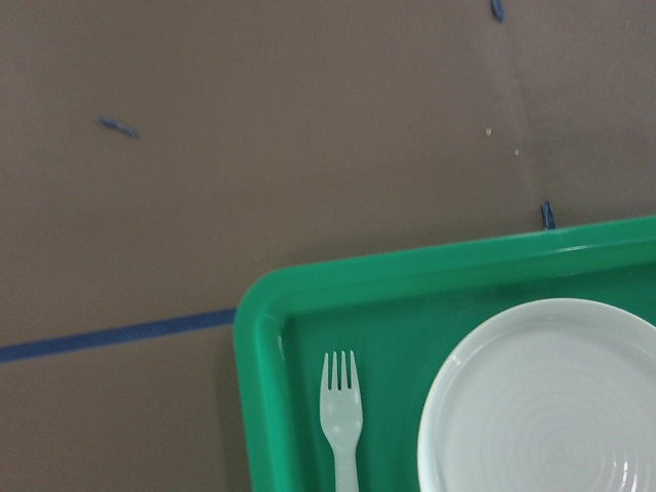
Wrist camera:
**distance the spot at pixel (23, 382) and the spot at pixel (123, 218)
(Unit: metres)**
0.121 m

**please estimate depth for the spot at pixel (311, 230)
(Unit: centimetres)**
31.7 cm

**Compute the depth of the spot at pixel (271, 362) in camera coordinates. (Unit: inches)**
11.2 in

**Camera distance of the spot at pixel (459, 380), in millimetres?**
286 mm

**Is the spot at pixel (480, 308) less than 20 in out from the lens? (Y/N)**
Y

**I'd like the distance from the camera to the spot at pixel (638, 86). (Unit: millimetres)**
336 mm

